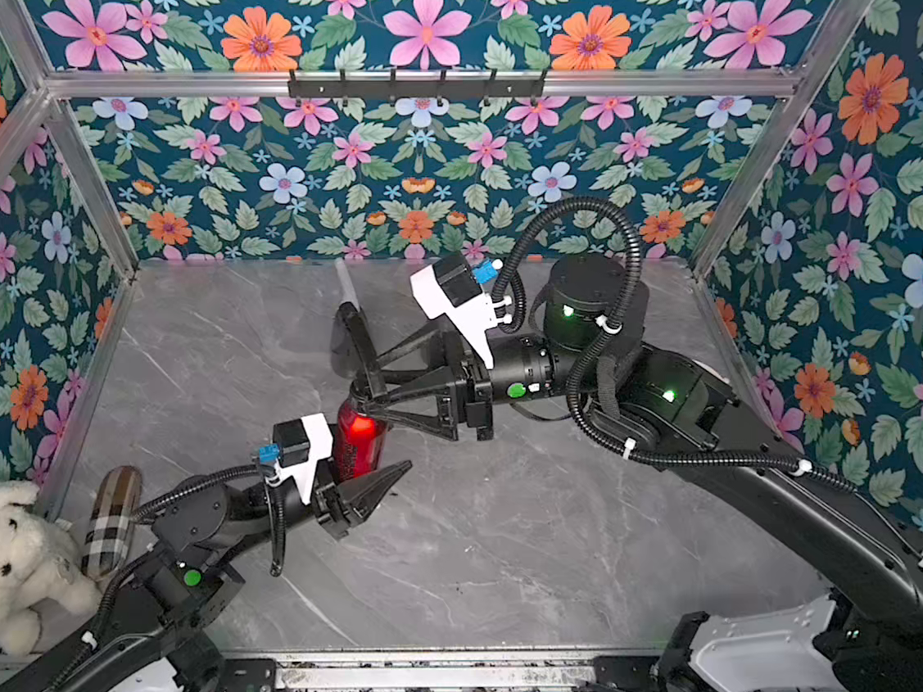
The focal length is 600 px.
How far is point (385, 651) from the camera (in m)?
0.797
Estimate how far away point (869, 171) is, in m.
0.847
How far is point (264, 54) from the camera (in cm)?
92.7
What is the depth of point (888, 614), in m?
0.407
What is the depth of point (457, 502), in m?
0.914
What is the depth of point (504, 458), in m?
0.966
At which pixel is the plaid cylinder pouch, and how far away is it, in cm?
(109, 533), 84.8 cm
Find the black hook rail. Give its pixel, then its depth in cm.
(493, 89), 93.9 cm
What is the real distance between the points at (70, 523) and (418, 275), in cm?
73.1
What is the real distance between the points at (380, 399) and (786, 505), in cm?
30.1
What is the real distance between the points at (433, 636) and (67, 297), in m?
0.831
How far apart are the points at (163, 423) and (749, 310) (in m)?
1.079
